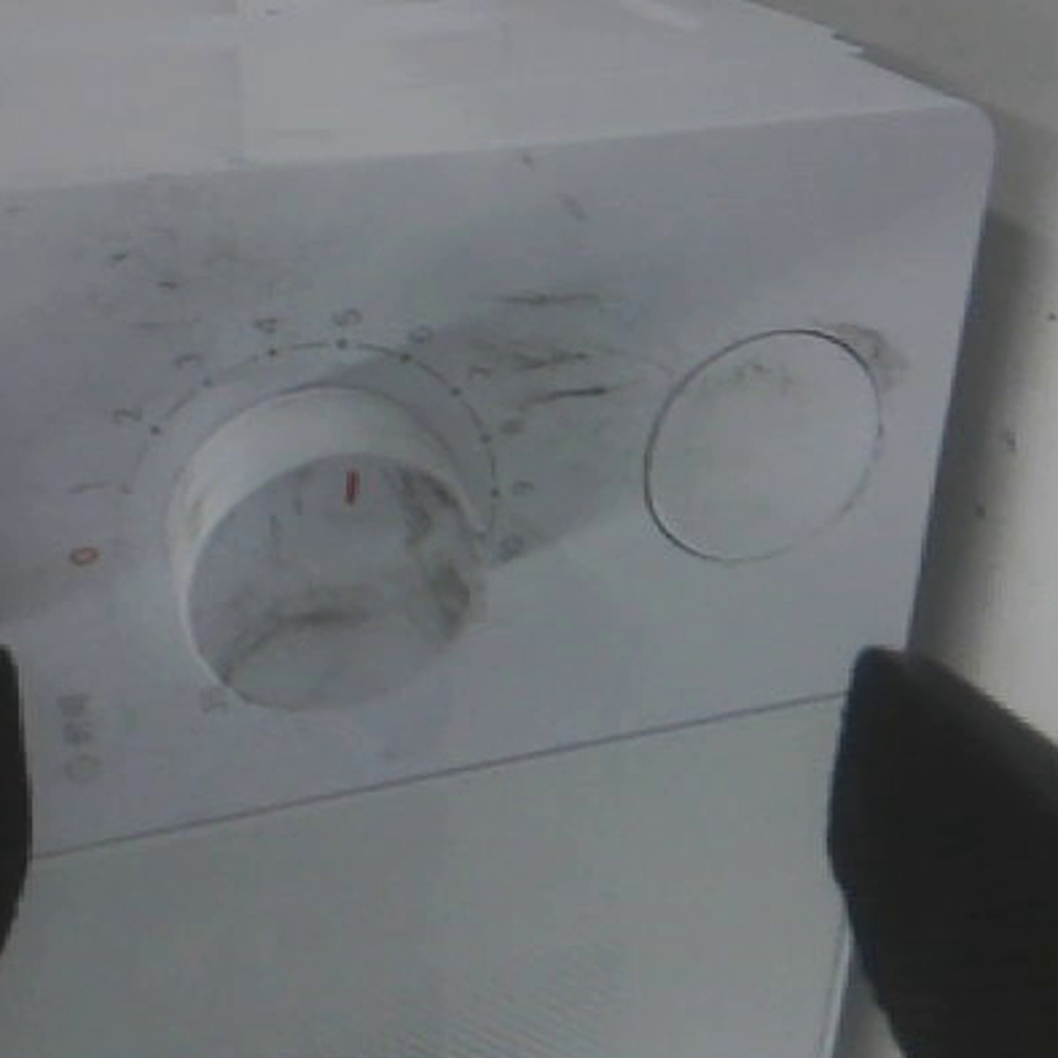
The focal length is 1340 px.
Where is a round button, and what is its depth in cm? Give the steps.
Pixel: (763, 444)
Endpoints: (651, 502), (874, 391)
Size in the image = √((874 - 651)² + (502 - 391)²) = 249 px
True size ≈ 3.5 cm
Depth = focal length × true size / size in the image = 1340 × 3.5 / 249 = 18.8 cm
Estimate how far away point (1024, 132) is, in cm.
19.5
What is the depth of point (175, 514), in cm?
16.0
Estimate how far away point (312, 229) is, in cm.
15.4
